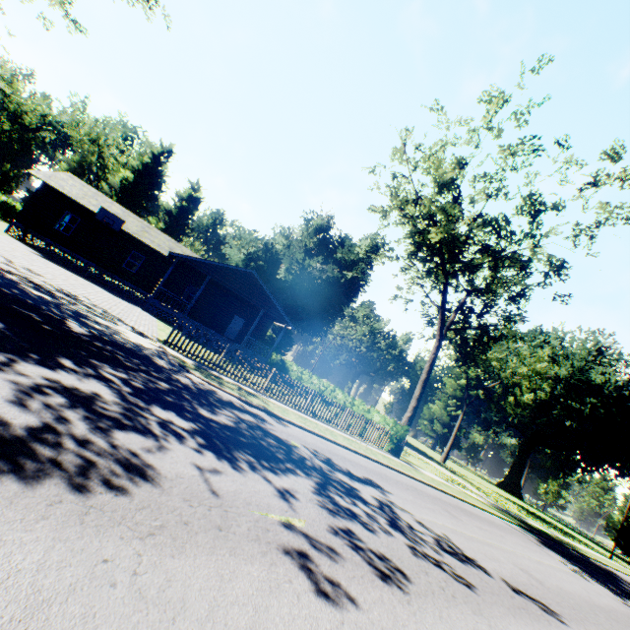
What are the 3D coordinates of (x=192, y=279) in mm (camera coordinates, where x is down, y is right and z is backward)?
(-3194, -10894, -28000)

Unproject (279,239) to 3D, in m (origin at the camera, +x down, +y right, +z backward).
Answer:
(-10.59, -5.05, -44.31)

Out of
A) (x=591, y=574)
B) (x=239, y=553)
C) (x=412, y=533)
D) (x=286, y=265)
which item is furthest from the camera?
(x=286, y=265)

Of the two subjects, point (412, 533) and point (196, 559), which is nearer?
point (196, 559)

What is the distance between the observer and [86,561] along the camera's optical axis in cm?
233

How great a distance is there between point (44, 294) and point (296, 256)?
100 ft

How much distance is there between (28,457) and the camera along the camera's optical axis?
3000mm

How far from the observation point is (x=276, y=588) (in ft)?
10.2

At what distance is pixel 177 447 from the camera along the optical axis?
15.9 ft

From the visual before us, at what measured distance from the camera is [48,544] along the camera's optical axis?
2297mm

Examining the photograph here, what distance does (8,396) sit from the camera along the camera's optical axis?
3758 mm

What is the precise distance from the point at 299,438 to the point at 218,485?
5927 millimetres

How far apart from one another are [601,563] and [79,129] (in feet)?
341

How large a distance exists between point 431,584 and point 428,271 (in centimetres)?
2523

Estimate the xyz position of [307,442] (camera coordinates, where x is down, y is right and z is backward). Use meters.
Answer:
(4.09, -0.24, -10.12)

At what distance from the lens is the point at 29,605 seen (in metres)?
1.88

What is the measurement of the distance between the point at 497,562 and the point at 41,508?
34.5ft

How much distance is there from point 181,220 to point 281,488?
6729cm

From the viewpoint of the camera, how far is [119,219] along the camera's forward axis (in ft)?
78.3

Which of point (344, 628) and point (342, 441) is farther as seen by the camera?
point (342, 441)

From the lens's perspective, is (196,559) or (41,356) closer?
(196,559)

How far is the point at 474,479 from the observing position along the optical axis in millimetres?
45250

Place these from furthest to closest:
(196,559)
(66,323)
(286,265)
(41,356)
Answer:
(286,265)
(66,323)
(41,356)
(196,559)
